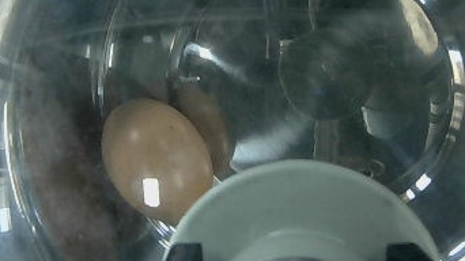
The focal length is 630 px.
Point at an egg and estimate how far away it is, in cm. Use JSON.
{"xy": [154, 151], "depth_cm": 26.2}
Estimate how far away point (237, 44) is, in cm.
28.4
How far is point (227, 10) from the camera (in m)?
0.28
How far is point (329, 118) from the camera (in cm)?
29.2
